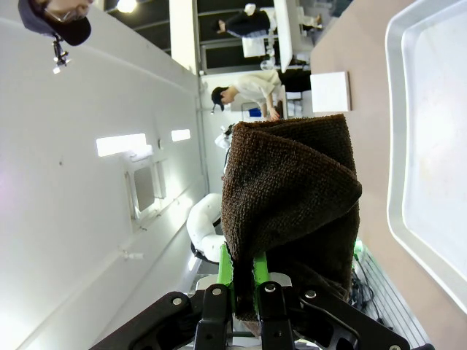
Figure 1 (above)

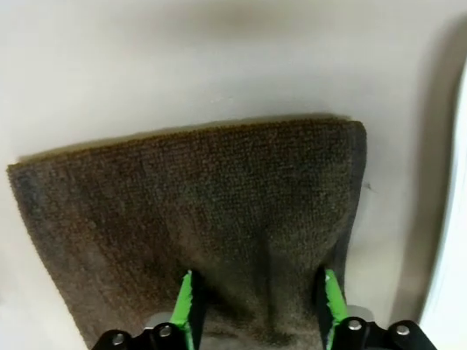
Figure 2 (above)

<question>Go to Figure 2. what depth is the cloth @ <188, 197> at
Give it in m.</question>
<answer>approximately 0.13 m</answer>
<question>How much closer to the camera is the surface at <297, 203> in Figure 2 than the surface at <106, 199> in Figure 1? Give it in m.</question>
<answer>2.38 m</answer>
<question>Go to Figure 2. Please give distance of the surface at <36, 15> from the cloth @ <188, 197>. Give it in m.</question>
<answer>approximately 0.11 m</answer>
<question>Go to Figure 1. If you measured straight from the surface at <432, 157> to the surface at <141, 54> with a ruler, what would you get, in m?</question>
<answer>approximately 3.75 m</answer>
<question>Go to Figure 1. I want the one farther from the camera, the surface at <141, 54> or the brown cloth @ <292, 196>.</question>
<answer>the surface at <141, 54></answer>
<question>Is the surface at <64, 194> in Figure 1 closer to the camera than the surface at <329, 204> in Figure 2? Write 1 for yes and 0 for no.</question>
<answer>0</answer>
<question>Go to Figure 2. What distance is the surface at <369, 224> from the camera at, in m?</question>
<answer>approximately 0.14 m</answer>
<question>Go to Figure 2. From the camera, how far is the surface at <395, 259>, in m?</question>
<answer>approximately 0.15 m</answer>
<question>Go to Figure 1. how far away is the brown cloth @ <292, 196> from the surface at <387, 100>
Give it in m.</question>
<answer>approximately 0.43 m</answer>
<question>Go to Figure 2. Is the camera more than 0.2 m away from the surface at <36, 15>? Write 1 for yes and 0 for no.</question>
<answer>0</answer>
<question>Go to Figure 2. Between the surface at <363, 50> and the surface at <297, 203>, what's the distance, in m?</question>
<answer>approximately 0.07 m</answer>
